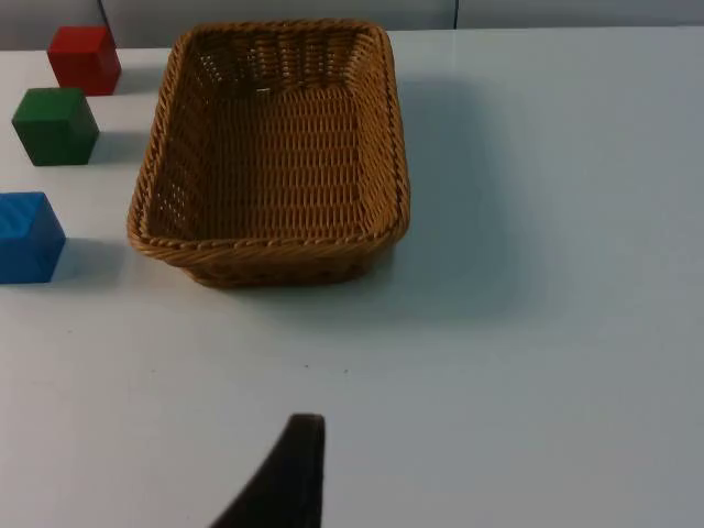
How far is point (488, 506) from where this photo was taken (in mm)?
396

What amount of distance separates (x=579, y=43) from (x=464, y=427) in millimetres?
489

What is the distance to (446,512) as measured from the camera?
395mm

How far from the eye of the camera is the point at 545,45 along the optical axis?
726 mm

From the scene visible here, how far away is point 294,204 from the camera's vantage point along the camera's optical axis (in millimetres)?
558

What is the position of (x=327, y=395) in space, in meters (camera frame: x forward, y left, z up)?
(0.448, 0.016, -0.075)

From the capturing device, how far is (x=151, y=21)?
2.590ft

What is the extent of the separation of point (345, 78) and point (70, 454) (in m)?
0.422

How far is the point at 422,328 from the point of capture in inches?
19.00

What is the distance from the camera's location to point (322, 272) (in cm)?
49.2

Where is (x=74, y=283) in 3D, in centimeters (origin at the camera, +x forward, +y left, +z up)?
(52.0, 21.3, 0.0)

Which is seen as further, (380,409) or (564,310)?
(564,310)

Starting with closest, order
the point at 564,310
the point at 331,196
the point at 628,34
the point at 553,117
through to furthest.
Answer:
the point at 564,310 < the point at 331,196 < the point at 553,117 < the point at 628,34

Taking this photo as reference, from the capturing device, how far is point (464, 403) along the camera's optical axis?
441 millimetres

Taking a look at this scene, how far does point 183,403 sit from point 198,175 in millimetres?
212

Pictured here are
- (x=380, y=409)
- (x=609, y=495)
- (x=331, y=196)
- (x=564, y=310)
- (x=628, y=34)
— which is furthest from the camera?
(x=628, y=34)

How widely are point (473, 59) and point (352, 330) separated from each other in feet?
1.239

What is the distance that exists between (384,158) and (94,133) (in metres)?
0.294

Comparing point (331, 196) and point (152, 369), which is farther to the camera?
point (331, 196)

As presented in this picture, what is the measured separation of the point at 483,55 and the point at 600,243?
0.286 m

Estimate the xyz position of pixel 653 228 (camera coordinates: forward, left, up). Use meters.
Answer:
(0.541, -0.243, 0.044)

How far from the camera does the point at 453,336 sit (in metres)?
0.477
